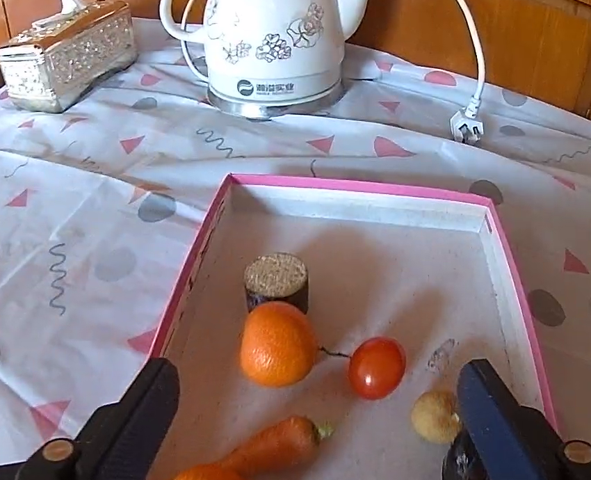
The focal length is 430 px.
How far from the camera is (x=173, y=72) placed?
50.9cm

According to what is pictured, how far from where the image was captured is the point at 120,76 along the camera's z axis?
51.6 centimetres

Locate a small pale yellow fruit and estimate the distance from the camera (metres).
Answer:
(434, 416), 0.173 metres

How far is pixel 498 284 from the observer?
24.6 cm

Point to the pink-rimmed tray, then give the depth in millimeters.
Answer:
(514, 293), 222 millimeters

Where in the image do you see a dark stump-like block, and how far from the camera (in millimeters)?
(467, 478), 144 millimeters

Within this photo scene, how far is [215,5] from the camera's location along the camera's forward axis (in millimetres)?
371

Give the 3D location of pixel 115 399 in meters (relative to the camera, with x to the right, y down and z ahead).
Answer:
(-0.096, 0.083, 0.200)

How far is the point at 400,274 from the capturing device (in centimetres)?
26.2

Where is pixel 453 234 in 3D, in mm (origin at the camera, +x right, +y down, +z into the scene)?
(111, -4, 287)

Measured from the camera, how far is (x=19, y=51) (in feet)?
1.332

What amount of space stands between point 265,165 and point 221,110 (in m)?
0.135

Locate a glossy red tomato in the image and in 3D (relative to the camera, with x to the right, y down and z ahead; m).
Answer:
(377, 367), at (0.037, 0.059, 0.189)

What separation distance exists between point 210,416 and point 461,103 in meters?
0.423

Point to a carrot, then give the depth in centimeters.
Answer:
(276, 445), 16.5 centimeters

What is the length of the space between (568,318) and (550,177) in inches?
5.70

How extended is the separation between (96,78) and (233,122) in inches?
9.60

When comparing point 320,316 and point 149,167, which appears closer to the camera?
point 320,316

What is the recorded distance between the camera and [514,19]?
0.390m

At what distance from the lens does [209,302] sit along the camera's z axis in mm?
244

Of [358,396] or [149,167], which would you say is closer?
[358,396]

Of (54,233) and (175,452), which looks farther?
(54,233)
